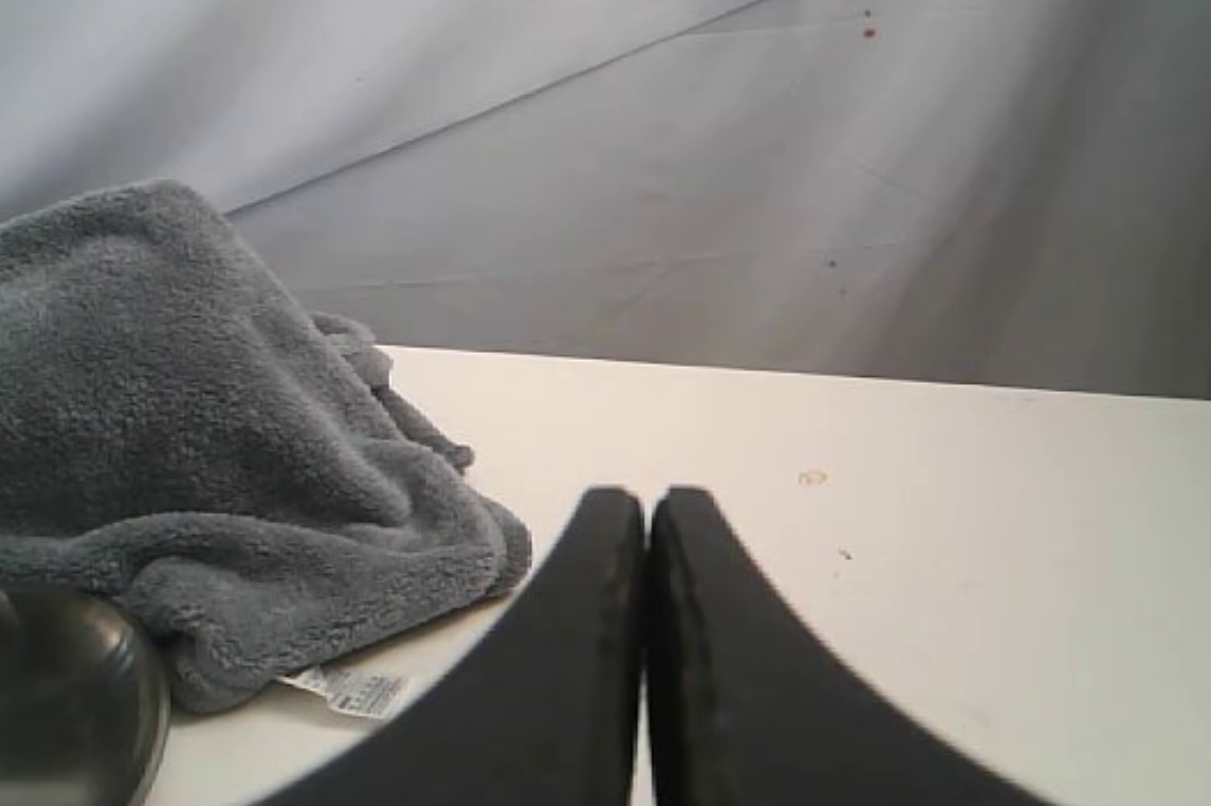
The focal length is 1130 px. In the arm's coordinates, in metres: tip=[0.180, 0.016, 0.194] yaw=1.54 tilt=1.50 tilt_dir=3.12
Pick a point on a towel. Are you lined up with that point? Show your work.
Towel: pixel (150, 406)
Going straight down, the gripper lands: below the picture
Gap right in the picture ≈ -0.192 m
Gap up in the picture ≈ 0.311 m
Picture right, in the arm's axes = (cos(yaw), sin(yaw)) = (cos(1.54), sin(1.54)) = (0.031, 1.000)
Picture up, in the arm's axes = (-sin(yaw), cos(yaw)) = (-1.000, 0.031)
Move = gap right × picture right + gap up × picture up = -0.192 × (0.031, 1.000) + 0.311 × (-1.000, 0.031) = (-0.317, -0.182) m
Target = tip + move = (0.180, 0.016) + (-0.317, -0.182) = (-0.137, -0.166) m
Length of the move = √((-0.317)² + (-0.182)²) = 0.366 m
Lined up (within 0.02 m)? 0.366 ≥ 0.02, so no
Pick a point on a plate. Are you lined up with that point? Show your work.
Plate: pixel (1, 751)
Going straight down, the gripper lands: below the picture
Gap right in the picture ≈ -0.209 m
Gap up in the picture ≈ 0.197 m
Picture right, in the arm's axes = (cos(yaw), sin(yaw)) = (cos(1.54), sin(1.54)) = (0.031, 1.000)
Picture up, in the arm's axes = (-sin(yaw), cos(yaw)) = (-1.000, 0.031)
Move = gap right × picture right + gap up × picture up = -0.209 × (0.031, 1.000) + 0.197 × (-1.000, 0.031) = (-0.203, -0.203) m
Target = tip + move = (0.180, 0.016) + (-0.203, -0.203) = (-0.023, -0.187) m
Length of the move = √((-0.203)² + (-0.203)²) = 0.287 m
Lined up (within 0.02 m)? 0.287 ≥ 0.02, so no
